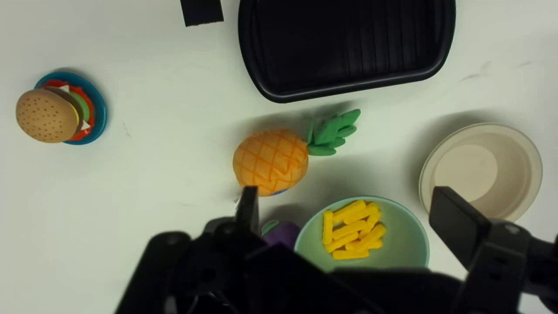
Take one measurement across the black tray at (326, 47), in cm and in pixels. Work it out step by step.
Physical size ~ 25.6 cm
Edge pixels: (241, 51), (448, 51)
Apparent size = 448 - 241 = 207 px
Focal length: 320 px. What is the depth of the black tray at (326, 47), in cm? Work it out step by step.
Depth = focal length * physical size / apparent size = 320 * 25.6 / 207 = 39.6 cm
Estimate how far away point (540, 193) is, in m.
0.47
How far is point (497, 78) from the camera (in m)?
0.42
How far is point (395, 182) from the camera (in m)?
0.46
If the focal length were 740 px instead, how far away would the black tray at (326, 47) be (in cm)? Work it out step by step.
Depth = focal length * physical size / apparent size = 740 * 25.6 / 207 = 91.5 cm
